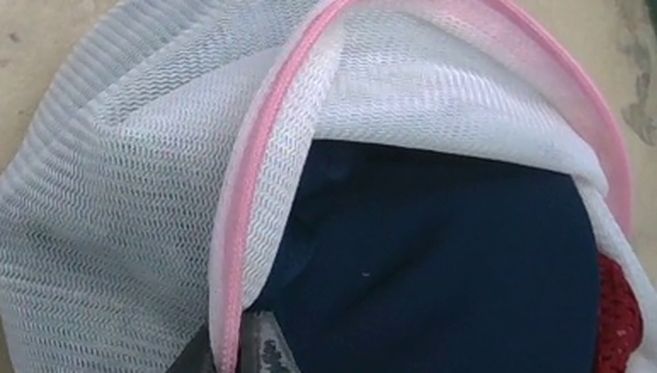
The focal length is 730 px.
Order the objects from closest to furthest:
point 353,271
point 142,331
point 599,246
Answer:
point 142,331, point 353,271, point 599,246

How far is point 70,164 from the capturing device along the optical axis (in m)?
0.145

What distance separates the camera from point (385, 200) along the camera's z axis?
0.624 ft

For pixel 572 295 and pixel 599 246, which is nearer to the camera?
pixel 572 295

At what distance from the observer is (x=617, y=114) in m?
0.392

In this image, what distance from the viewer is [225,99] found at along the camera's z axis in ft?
0.468

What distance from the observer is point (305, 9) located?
158 millimetres

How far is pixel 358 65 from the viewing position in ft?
0.542

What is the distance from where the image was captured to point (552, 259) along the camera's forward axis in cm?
18.6

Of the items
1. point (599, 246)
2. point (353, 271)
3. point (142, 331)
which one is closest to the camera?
point (142, 331)

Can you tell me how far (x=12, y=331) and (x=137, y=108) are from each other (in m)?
0.057

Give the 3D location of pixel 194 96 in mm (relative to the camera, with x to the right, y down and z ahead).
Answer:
(-27, -18, 145)

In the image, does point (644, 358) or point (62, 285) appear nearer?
point (62, 285)

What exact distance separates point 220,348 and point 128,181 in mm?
41

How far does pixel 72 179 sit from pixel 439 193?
0.306 ft

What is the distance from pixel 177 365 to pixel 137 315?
0.037 m

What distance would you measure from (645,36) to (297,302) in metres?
0.331

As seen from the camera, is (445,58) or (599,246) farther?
(599,246)

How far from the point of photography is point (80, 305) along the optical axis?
0.497ft

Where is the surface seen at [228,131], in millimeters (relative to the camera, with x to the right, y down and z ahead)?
(-19, -10, 138)

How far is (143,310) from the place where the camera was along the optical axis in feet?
0.482

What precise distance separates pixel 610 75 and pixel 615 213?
0.633 ft

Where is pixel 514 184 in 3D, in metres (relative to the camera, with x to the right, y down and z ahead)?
(0.048, 0.000, 0.193)
